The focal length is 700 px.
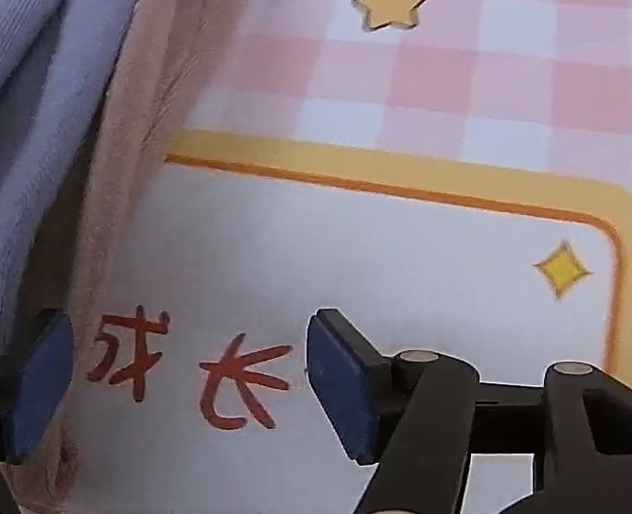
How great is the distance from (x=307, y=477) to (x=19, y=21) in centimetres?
13.6

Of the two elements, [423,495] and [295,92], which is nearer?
[423,495]

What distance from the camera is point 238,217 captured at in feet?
0.68

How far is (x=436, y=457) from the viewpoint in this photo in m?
0.08

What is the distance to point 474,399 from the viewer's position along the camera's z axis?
9.4cm

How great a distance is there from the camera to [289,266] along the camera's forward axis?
0.651 ft

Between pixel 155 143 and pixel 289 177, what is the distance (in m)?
0.05

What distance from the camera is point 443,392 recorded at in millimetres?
93

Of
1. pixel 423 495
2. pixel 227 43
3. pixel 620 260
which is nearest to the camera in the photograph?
pixel 423 495

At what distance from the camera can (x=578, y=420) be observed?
82 millimetres

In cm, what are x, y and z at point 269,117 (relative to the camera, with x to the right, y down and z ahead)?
(-1.5, -4.4, 22.3)

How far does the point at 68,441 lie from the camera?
0.604ft

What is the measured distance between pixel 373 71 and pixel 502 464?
12.9 cm

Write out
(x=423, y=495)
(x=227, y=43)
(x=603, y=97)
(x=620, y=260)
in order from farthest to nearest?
1. (x=227, y=43)
2. (x=603, y=97)
3. (x=620, y=260)
4. (x=423, y=495)

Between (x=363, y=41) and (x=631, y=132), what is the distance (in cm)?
9.4

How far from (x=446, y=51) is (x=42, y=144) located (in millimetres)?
135

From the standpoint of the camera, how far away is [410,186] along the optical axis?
0.667ft

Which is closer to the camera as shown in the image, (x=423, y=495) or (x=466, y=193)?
(x=423, y=495)

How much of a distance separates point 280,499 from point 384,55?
0.14m

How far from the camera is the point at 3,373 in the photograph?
0.09 meters

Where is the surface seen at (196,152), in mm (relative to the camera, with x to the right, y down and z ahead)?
(-38, -33, 221)

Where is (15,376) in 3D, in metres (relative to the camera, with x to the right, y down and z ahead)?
(-0.041, 0.017, 0.091)

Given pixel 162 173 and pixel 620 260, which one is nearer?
pixel 620 260
